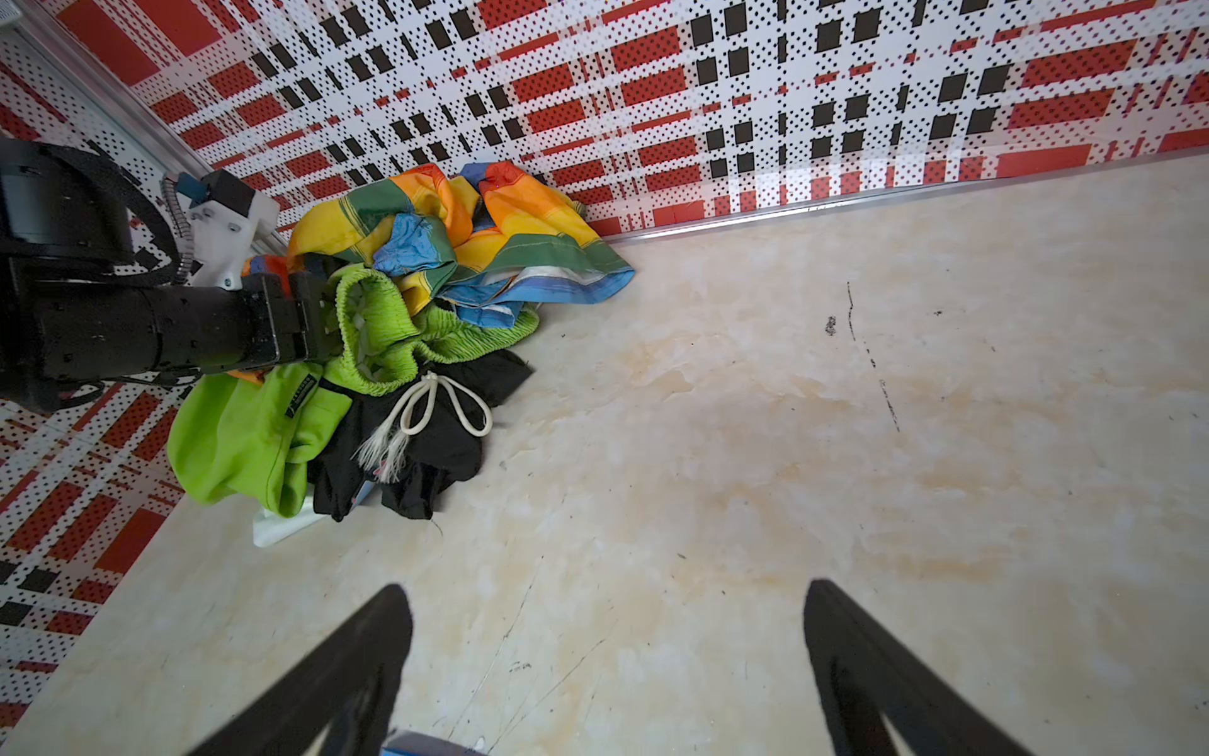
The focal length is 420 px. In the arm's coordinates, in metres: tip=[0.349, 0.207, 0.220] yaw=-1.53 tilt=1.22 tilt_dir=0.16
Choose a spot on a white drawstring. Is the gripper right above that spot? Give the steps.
White drawstring: at (380, 455)
Where the gripper would land: (719, 709)
Gap right in the picture ≈ -0.252 m
Gap up in the picture ≈ 0.168 m
Picture right, in the arm's axes = (cos(yaw), sin(yaw)) = (cos(-1.53), sin(-1.53)) = (0.041, -0.999)
Picture up, in the arm's axes = (-sin(yaw), cos(yaw)) = (0.999, 0.041)
Move = gap right * picture right + gap up * picture up = -0.252 * (0.041, -0.999) + 0.168 * (0.999, 0.041) = (0.158, 0.259) m
New position = tip + move = (0.349, 0.207) + (0.158, 0.259) = (0.507, 0.466) m
Length of the move = sqrt(0.158^2 + 0.259^2) = 0.303 m
Lined up (within 0.02 m)? 0.303 >= 0.02, so no
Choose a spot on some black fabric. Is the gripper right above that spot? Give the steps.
Black fabric: at (442, 450)
Where the gripper would land: (719, 709)
Gap right in the picture ≈ -0.208 m
Gap up in the picture ≈ 0.179 m
Picture right, in the arm's axes = (cos(yaw), sin(yaw)) = (cos(-1.53), sin(-1.53)) = (0.041, -0.999)
Picture up, in the arm's axes = (-sin(yaw), cos(yaw)) = (0.999, 0.041)
Move = gap right * picture right + gap up * picture up = -0.208 * (0.041, -0.999) + 0.179 * (0.999, 0.041) = (0.170, 0.215) m
New position = tip + move = (0.349, 0.207) + (0.170, 0.215) = (0.519, 0.422) m
Length of the move = sqrt(0.170^2 + 0.215^2) = 0.274 m
Lined up (within 0.02 m)? 0.274 >= 0.02, so no
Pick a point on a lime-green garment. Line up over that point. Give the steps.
Lime-green garment: at (245, 439)
Where the gripper would land: (719, 709)
Gap right in the picture ≈ -0.365 m
Gap up in the picture ≈ 0.182 m
Picture right, in the arm's axes = (cos(yaw), sin(yaw)) = (cos(-1.53), sin(-1.53)) = (0.041, -0.999)
Picture up, in the arm's axes = (-sin(yaw), cos(yaw)) = (0.999, 0.041)
Move = gap right * picture right + gap up * picture up = -0.365 * (0.041, -0.999) + 0.182 * (0.999, 0.041) = (0.167, 0.372) m
New position = tip + move = (0.349, 0.207) + (0.167, 0.372) = (0.516, 0.579) m
Length of the move = sqrt(0.167^2 + 0.372^2) = 0.408 m
Lined up to begin with (within 0.02 m)? 0.408 >= 0.02, so no
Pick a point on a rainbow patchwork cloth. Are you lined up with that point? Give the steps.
Rainbow patchwork cloth: at (485, 240)
Where the gripper would land: (719, 709)
Gap right in the picture ≈ -0.167 m
Gap up in the picture ≈ 0.371 m
Picture right, in the arm's axes = (cos(yaw), sin(yaw)) = (cos(-1.53), sin(-1.53)) = (0.041, -0.999)
Picture up, in the arm's axes = (-sin(yaw), cos(yaw)) = (0.999, 0.041)
Move = gap right * picture right + gap up * picture up = -0.167 * (0.041, -0.999) + 0.371 * (0.999, 0.041) = (0.364, 0.182) m
New position = tip + move = (0.349, 0.207) + (0.364, 0.182) = (0.713, 0.389) m
Length of the move = sqrt(0.364^2 + 0.182^2) = 0.407 m
Lined up (within 0.02 m)? 0.407 >= 0.02, so no
